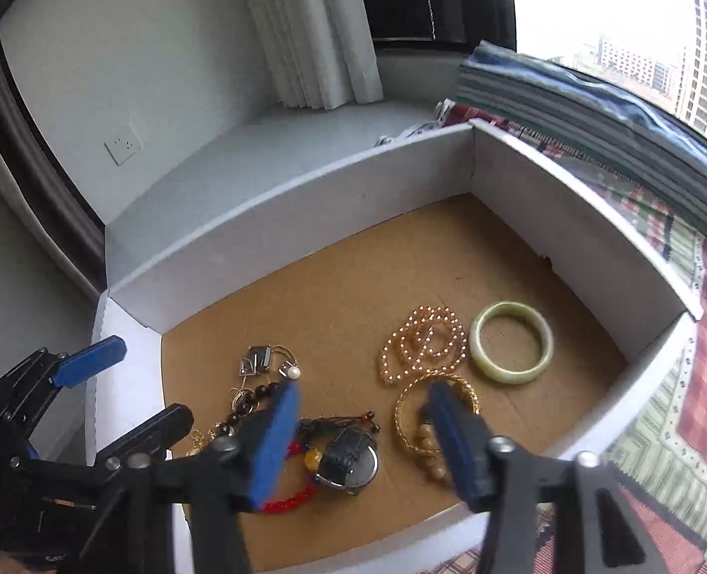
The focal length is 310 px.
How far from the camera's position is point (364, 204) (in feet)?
1.093

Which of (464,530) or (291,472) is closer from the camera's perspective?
(464,530)

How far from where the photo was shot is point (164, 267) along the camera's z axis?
0.281 m

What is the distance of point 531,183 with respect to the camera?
252 mm

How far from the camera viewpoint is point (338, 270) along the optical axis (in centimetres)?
33.0

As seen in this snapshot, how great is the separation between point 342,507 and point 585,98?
2.072 ft

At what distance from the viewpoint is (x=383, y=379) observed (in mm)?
244

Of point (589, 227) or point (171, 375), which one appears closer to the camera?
point (589, 227)

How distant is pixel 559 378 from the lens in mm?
208

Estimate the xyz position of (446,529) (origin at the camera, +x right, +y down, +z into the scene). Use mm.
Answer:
(40, 106, 98)

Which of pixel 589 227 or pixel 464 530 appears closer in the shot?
pixel 464 530

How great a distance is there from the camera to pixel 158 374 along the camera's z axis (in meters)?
0.297

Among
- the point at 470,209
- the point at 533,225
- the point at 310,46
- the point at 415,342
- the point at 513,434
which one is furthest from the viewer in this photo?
the point at 310,46

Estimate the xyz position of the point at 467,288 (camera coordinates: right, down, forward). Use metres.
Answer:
(0.110, 0.000, 0.283)

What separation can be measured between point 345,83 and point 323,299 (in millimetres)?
616

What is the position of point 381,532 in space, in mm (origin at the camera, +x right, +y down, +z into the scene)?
(19, 181, 172)

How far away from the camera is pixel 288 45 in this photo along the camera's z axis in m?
0.583

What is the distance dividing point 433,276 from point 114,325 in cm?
34.9

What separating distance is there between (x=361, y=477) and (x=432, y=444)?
0.059 meters

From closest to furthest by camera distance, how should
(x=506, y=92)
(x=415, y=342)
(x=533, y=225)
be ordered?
1. (x=415, y=342)
2. (x=533, y=225)
3. (x=506, y=92)

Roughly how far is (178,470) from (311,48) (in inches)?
30.88

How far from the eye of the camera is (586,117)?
0.332m

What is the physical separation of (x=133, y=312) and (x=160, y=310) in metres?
0.037
